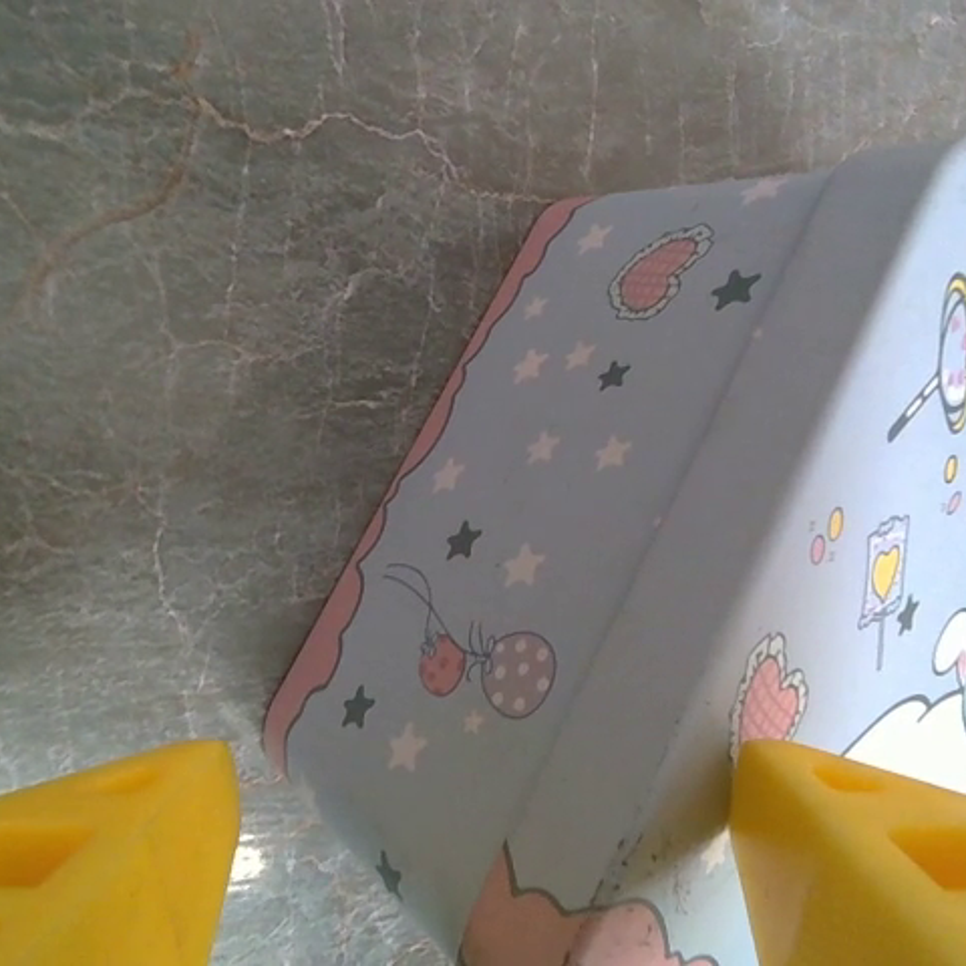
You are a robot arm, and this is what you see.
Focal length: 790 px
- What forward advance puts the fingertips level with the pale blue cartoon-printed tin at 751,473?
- Roughly 0.015 m ahead of the tips.
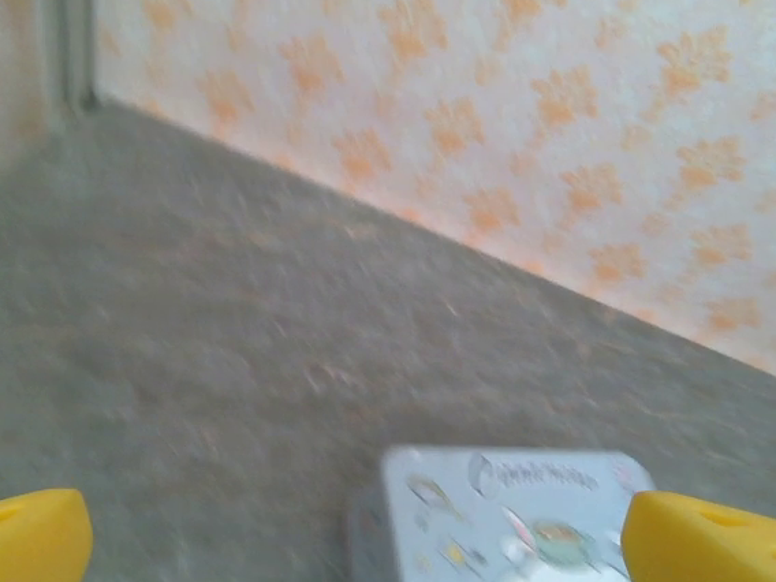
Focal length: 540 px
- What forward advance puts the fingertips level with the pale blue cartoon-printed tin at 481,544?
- Roughly 0.117 m ahead of the tips.
